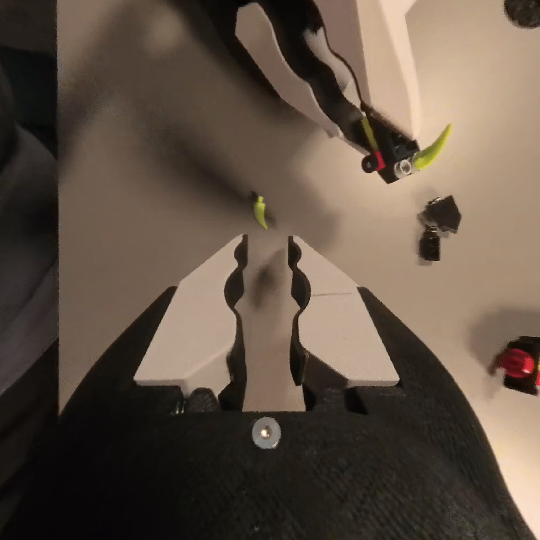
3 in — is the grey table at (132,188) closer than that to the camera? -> no
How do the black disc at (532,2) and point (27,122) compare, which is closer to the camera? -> the black disc at (532,2)
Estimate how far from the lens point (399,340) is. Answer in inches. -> about 3.0 in
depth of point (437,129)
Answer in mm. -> about 163 mm
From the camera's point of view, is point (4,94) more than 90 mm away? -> yes
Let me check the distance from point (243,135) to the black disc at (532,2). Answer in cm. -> about 21.1 cm
